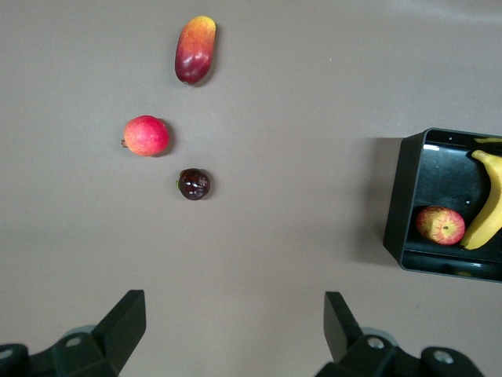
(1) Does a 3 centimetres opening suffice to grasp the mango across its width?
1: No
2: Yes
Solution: 1
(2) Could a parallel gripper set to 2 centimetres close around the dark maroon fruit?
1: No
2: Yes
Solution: 1
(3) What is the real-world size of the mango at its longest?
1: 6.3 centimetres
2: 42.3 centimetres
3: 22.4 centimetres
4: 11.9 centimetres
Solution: 4
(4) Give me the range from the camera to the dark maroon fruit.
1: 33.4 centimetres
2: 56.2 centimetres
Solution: 2
